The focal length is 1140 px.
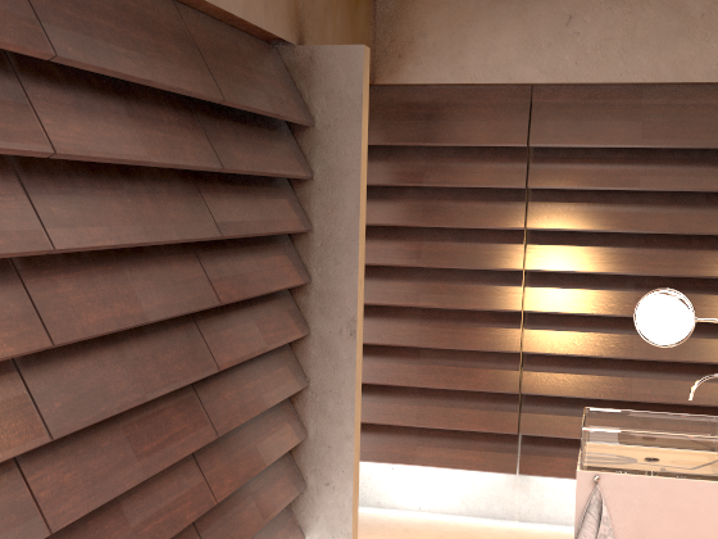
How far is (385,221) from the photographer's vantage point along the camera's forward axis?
538 centimetres

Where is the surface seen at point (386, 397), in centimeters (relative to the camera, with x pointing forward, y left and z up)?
(549, -13, -61)

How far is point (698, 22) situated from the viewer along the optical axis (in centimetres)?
510

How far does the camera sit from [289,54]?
4.12 meters

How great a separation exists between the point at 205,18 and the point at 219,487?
54.8 inches

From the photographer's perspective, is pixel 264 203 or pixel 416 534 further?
pixel 416 534

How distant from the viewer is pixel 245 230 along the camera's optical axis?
3387mm

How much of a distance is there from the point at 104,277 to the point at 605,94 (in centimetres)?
328

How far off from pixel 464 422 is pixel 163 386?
2.76m

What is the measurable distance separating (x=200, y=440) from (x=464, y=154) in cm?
265

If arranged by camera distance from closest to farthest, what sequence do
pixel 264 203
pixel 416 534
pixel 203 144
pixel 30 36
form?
1. pixel 30 36
2. pixel 203 144
3. pixel 264 203
4. pixel 416 534

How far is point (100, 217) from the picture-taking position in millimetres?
2486

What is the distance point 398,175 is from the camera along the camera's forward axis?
17.6 ft

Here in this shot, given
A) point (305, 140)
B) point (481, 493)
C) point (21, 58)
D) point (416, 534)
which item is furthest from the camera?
point (481, 493)

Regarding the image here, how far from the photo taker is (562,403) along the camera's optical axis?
5.32m

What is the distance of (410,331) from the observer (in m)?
5.41

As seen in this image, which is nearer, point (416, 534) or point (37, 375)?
point (37, 375)

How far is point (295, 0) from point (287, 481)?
1.72 meters

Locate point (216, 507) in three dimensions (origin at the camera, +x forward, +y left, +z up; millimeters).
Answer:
(3419, 432, -717)

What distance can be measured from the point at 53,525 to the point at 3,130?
2.63 ft

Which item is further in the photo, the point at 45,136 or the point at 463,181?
the point at 463,181

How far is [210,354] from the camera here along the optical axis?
3.19 metres

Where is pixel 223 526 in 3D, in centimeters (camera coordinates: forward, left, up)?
(340, 41, -77)
